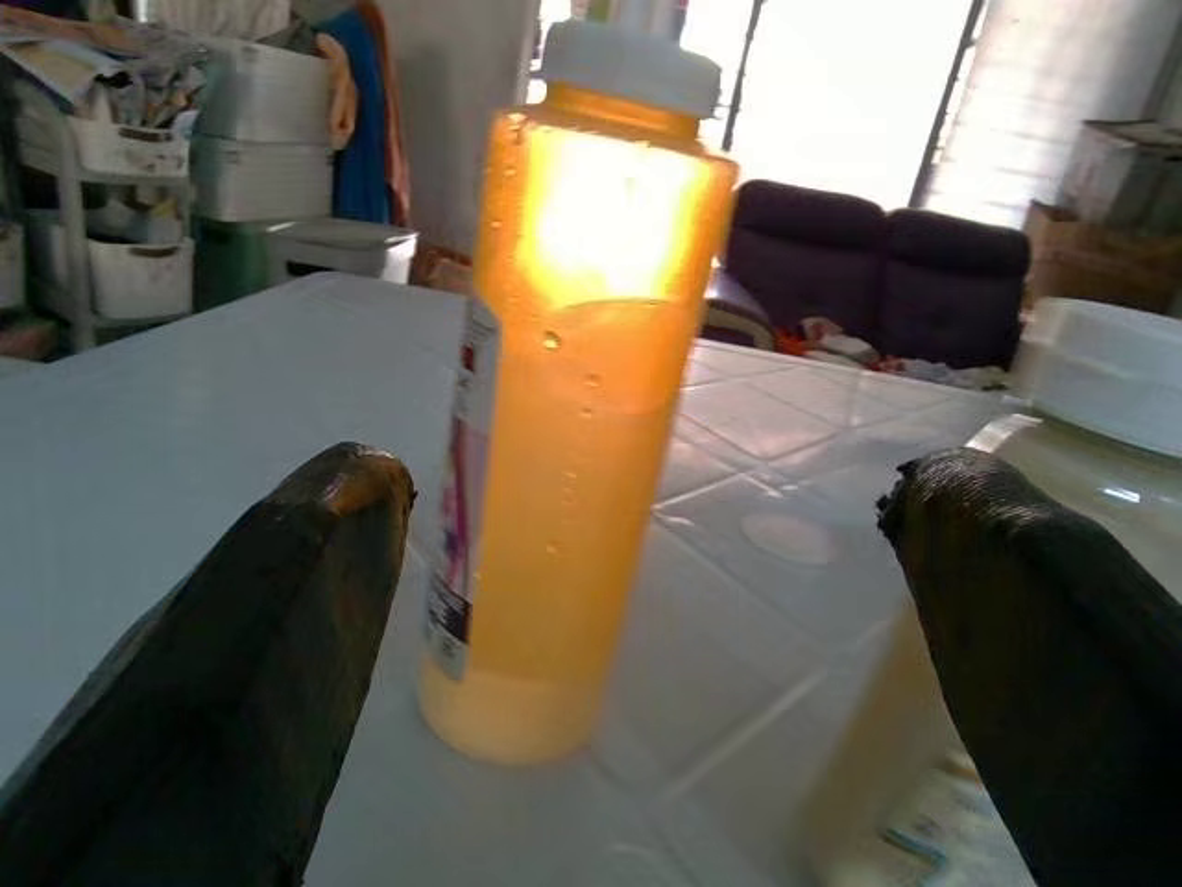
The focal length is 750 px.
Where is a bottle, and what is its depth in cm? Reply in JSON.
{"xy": [571, 405], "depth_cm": 16.2}
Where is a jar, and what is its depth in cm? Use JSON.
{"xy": [1109, 372], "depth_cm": 12.4}
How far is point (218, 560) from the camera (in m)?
0.07
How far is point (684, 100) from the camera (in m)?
0.14
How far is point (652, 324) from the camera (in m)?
0.16
